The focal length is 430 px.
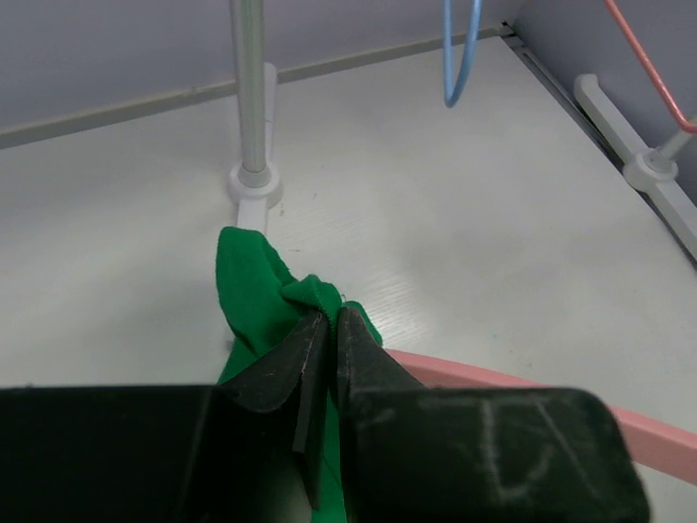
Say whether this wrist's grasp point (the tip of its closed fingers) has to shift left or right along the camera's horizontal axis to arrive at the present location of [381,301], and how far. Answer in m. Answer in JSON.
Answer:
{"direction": "right", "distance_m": 0.037}

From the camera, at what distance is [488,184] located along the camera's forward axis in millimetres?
543

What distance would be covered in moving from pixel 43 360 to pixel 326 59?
0.508 metres

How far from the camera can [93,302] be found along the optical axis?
406 mm

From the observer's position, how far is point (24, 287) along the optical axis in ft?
1.327

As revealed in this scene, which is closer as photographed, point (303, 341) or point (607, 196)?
point (303, 341)

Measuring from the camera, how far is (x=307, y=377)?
8.6 cm

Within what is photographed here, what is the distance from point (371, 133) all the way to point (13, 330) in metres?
0.442

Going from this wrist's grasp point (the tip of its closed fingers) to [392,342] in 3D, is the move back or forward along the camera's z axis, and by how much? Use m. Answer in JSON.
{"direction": "forward", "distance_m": 0.280}

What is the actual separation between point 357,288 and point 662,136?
496 millimetres

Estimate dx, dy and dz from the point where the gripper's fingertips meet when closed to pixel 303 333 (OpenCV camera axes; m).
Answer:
(-0.007, 0.001, -0.038)

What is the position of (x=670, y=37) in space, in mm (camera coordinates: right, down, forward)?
(413, -297, 547)

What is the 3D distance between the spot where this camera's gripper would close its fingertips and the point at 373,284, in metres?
0.308

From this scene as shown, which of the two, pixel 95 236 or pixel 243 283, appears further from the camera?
pixel 95 236

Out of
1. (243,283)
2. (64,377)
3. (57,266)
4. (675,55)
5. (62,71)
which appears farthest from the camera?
(675,55)

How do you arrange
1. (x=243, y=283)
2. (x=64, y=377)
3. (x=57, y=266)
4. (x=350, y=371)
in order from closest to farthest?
(x=350, y=371)
(x=243, y=283)
(x=64, y=377)
(x=57, y=266)

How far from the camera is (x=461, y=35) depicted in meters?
0.688

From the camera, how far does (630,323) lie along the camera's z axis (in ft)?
1.568

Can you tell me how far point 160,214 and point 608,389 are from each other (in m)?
0.508

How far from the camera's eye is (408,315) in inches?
17.55

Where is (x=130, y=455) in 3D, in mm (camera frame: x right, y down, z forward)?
(-16, 14, 31)

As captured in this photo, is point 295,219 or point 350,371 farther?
point 295,219

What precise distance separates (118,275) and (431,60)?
0.525 metres

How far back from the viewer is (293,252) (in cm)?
46.1

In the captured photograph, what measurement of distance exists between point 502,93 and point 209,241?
47.5 cm

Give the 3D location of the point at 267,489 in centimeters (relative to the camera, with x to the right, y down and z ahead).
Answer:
(-1.2, 3.1, 5.8)

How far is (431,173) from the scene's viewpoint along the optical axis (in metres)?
0.537
